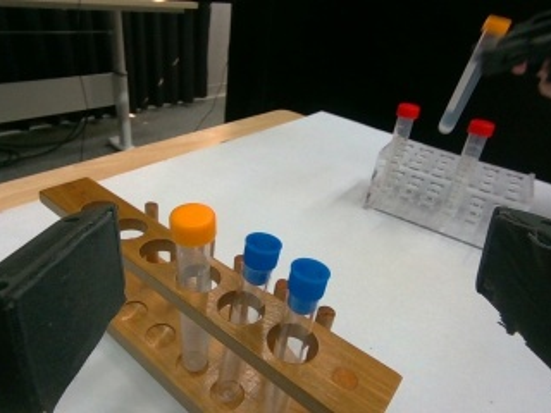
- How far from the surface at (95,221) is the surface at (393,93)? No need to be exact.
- 127 cm
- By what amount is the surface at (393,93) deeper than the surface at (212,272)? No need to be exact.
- 101 cm
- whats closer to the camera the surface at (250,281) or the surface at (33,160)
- the surface at (250,281)
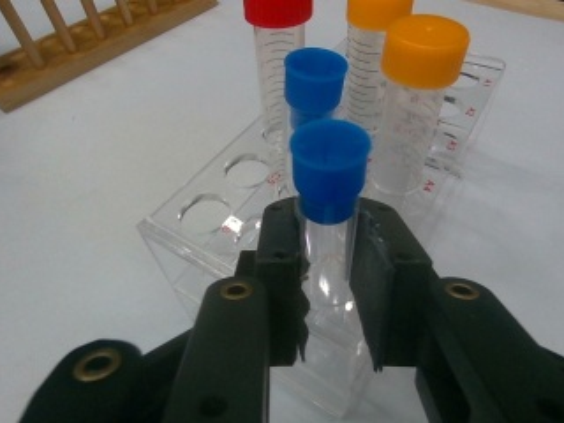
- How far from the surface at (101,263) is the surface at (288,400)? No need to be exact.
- 12 cm
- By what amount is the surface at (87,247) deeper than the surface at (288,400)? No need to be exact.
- 6 cm
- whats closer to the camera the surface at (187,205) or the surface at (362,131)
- the surface at (362,131)
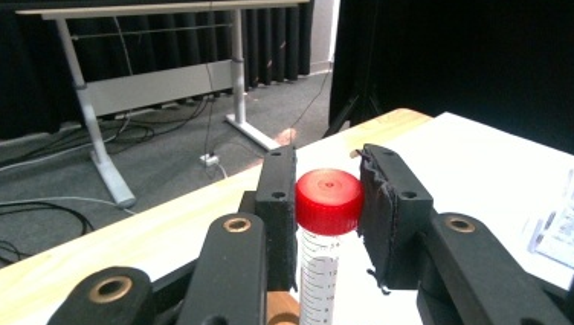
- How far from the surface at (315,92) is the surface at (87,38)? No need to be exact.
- 148 cm
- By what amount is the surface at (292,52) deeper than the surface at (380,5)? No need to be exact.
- 119 cm
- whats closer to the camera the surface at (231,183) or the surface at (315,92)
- the surface at (231,183)
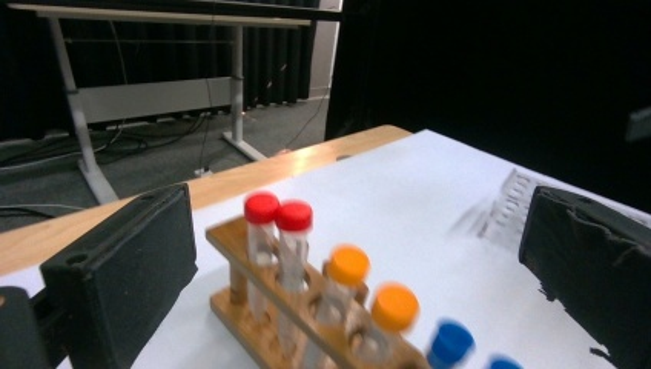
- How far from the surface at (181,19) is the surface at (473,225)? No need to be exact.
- 106 cm
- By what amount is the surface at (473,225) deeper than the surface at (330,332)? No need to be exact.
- 27 cm
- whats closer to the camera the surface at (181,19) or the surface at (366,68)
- the surface at (181,19)
